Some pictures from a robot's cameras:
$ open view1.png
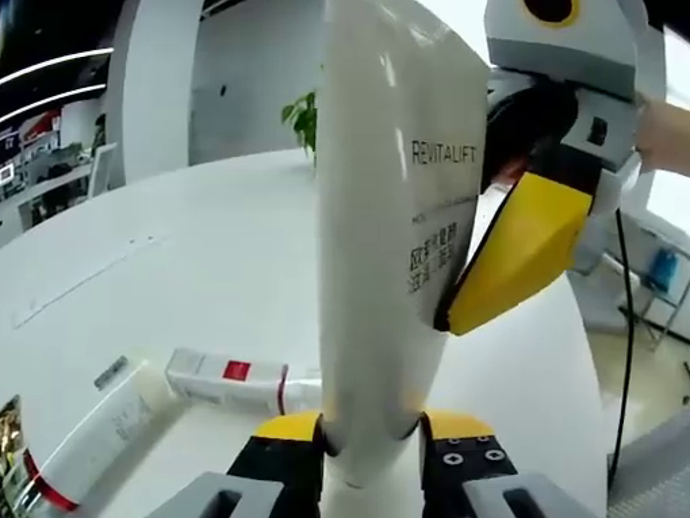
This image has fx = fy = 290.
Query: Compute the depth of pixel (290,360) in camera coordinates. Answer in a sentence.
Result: The distance between the camera and pixel (290,360) comes out to 0.205 meters.
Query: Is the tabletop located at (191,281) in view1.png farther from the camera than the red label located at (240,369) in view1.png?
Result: Yes
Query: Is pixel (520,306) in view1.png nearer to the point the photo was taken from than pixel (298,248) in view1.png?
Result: Yes
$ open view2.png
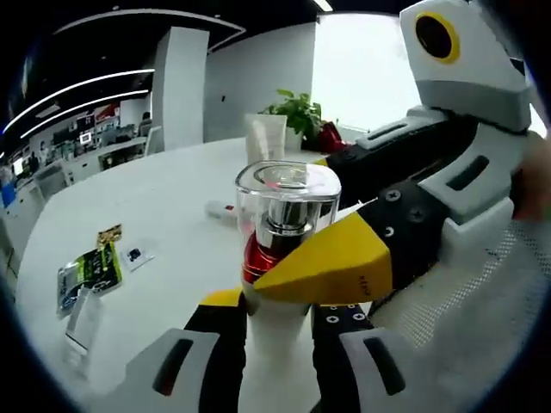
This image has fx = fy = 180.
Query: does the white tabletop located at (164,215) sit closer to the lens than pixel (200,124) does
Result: Yes
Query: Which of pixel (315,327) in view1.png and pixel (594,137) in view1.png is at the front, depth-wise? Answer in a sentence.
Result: Between pixel (315,327) in view1.png and pixel (594,137) in view1.png, the one closer to the camera is pixel (594,137) in view1.png.
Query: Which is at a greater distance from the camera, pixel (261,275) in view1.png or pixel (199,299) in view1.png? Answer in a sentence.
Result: Of pixel (261,275) in view1.png and pixel (199,299) in view1.png, the one with the larger depth is pixel (261,275) in view1.png.
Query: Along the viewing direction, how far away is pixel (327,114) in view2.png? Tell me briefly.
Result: Pixel (327,114) in view2.png is at a depth of 2.159 meters.
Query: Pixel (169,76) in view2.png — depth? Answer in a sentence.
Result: The distance from the camera to pixel (169,76) in view2.png is 1.809 meters.
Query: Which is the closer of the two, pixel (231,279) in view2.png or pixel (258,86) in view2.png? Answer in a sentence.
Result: Depth-wise, of pixel (231,279) in view2.png and pixel (258,86) in view2.png, the nearer is pixel (231,279) in view2.png.
